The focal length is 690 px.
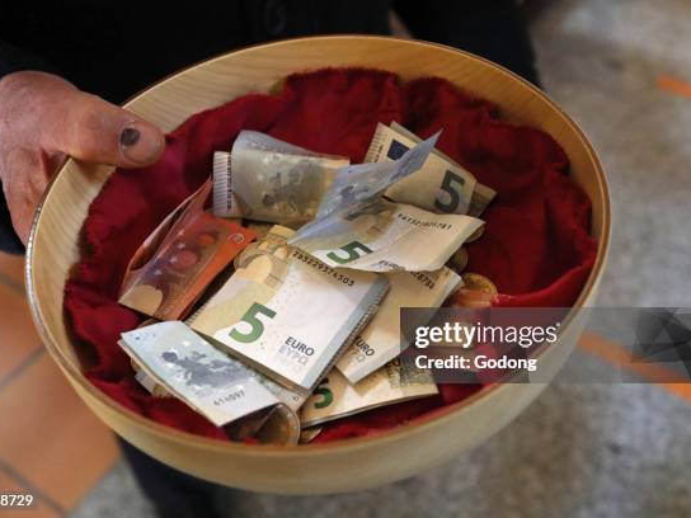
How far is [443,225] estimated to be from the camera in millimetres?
500

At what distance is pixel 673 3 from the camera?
173 cm

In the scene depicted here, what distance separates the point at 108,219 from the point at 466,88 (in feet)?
0.96

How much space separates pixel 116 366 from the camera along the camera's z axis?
45 centimetres

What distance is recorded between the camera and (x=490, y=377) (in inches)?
16.2

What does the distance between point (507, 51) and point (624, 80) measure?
2.30 ft

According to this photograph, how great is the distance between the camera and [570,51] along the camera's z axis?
1.60 m

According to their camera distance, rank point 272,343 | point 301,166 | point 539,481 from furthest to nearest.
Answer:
point 539,481, point 301,166, point 272,343

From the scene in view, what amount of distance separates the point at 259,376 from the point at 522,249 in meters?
0.21

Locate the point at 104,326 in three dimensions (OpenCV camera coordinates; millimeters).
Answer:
(-162, 46, 462)

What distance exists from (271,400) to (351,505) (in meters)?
0.59

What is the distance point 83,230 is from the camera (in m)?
0.50

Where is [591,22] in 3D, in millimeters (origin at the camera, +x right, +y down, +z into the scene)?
(591, -570, 1678)

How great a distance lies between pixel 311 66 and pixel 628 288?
2.63 feet

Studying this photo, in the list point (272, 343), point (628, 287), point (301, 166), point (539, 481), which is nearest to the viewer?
point (272, 343)

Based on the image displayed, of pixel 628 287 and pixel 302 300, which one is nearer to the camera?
pixel 302 300

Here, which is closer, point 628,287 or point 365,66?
point 365,66

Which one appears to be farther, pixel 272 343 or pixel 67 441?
pixel 67 441

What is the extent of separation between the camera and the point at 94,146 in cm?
48

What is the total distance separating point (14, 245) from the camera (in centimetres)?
59

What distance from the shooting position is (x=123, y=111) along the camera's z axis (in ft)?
1.62

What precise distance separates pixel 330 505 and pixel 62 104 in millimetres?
665

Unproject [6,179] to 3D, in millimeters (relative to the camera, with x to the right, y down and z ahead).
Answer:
(-266, -62, 538)
